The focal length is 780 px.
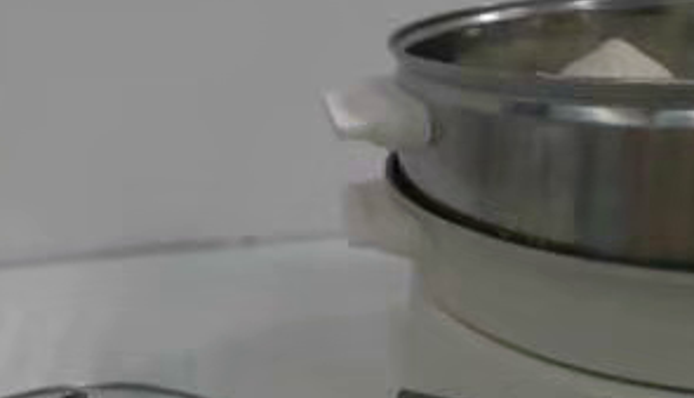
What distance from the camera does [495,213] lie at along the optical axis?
358mm

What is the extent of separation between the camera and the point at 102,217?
720 mm

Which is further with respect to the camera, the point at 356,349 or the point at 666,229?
the point at 356,349

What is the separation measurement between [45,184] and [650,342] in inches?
21.57

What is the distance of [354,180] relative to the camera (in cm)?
74.4

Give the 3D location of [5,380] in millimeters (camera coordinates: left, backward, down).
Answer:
(246, -525, 132)

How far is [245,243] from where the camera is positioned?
74.8 centimetres

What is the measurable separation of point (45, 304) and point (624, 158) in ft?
1.631

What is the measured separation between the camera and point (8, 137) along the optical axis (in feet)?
2.233

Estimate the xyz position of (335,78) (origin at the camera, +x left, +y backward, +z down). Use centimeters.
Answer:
(1.3, -71.2, -10.7)

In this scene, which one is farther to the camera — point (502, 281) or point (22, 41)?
point (22, 41)

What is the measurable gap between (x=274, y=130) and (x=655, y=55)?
1.039 ft

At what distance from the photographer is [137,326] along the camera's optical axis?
1.967ft

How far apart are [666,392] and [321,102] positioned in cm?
43.6

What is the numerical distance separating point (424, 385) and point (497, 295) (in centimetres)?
9.9

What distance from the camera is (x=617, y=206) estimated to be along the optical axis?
12.73 inches

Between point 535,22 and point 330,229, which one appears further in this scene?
point 330,229

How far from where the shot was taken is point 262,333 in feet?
1.919

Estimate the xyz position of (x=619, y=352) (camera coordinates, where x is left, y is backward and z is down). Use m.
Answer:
(-0.110, -0.345, 0.064)

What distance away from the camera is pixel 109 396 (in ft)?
1.629

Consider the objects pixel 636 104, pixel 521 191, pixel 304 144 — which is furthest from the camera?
pixel 304 144

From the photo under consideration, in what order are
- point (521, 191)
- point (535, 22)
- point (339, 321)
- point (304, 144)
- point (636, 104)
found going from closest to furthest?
point (636, 104) < point (521, 191) < point (535, 22) < point (339, 321) < point (304, 144)

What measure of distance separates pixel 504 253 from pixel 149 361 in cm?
30.1
